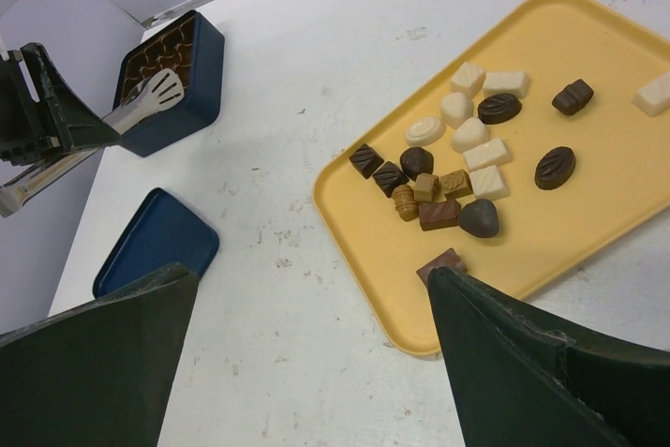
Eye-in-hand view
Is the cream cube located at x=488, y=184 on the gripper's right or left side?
Right, as far as I can tell.
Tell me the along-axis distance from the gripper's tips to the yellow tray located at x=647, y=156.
About 0.142 meters, forward only.
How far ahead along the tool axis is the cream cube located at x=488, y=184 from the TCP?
About 0.156 meters.
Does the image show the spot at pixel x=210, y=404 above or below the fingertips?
In the image, the spot at pixel x=210, y=404 is below the fingertips.
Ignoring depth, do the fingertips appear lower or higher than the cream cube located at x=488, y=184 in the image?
In the image, the fingertips appear lower than the cream cube located at x=488, y=184.
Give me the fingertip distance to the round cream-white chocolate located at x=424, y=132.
Close to 0.279 meters.
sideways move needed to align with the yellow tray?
Probably 0.244 meters right.
